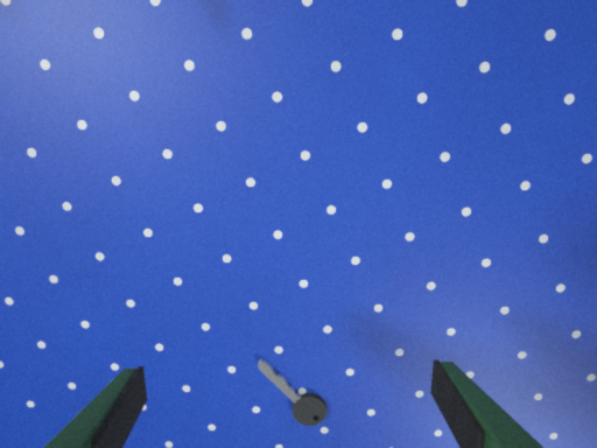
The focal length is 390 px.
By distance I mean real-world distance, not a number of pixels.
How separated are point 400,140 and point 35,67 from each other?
0.18 meters

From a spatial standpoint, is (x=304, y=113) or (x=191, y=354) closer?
(x=304, y=113)

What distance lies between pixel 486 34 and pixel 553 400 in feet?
0.69

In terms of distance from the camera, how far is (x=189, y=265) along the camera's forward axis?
0.21 metres

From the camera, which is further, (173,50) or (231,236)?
(231,236)

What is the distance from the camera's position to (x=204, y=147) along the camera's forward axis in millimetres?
196

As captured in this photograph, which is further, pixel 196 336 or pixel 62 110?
pixel 196 336

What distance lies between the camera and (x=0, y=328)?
0.742 feet

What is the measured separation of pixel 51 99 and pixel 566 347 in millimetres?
305

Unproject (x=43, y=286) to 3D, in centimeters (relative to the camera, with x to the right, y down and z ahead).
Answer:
(-14.3, 3.5, 21.8)

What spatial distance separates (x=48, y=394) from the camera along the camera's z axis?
23.8cm

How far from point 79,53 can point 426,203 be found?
0.607 ft

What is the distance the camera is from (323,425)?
0.24 m

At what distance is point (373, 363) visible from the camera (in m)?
0.23

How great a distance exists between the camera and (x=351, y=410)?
23.5 cm

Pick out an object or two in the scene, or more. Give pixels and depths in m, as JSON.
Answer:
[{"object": "key", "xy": [300, 401], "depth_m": 0.230}]

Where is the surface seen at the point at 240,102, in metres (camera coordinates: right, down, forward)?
(-0.028, -0.059, 0.189)

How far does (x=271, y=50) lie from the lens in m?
0.18
